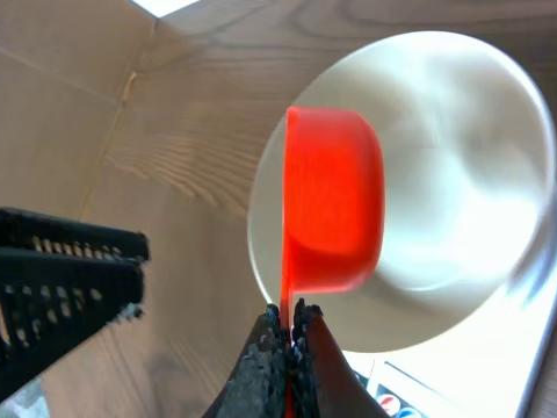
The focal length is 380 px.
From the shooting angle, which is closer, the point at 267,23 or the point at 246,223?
the point at 246,223

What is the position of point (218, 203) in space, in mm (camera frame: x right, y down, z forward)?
(-73, -6, 462)

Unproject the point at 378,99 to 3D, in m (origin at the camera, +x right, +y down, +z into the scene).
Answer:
(0.063, -0.069, 0.236)

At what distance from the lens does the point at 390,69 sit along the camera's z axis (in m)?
0.216

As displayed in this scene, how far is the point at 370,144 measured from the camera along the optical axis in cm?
10.4

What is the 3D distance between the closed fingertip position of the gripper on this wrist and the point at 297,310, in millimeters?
12

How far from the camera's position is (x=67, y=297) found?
12.8 centimetres

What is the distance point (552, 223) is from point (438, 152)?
74 millimetres

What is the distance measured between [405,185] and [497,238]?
68 millimetres

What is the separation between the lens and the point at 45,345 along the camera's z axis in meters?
0.125

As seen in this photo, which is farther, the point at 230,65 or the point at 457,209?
the point at 230,65

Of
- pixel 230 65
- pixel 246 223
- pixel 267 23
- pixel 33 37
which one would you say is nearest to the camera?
pixel 246 223

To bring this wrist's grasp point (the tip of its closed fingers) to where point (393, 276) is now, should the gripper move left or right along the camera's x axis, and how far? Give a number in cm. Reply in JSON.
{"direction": "right", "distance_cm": 7.2}

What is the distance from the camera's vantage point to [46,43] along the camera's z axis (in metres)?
0.736

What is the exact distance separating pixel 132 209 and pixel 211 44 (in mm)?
304

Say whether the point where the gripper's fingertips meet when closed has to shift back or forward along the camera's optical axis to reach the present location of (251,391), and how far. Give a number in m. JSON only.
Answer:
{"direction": "back", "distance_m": 0.030}

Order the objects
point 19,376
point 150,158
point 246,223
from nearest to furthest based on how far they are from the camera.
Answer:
1. point 19,376
2. point 246,223
3. point 150,158

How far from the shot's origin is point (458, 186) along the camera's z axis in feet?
0.727

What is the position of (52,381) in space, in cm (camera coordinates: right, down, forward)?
(-41.4, 31.6, 68.6)

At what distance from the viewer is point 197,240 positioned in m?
0.471

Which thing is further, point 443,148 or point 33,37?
point 33,37

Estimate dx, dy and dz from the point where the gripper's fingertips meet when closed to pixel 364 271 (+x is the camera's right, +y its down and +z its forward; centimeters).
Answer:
(2.3, -1.8, 0.4)

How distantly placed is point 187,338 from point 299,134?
383 mm

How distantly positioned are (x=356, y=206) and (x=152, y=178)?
57.2 cm

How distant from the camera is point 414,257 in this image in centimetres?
23.0

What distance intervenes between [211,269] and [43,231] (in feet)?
0.840

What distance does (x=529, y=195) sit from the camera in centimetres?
18.4
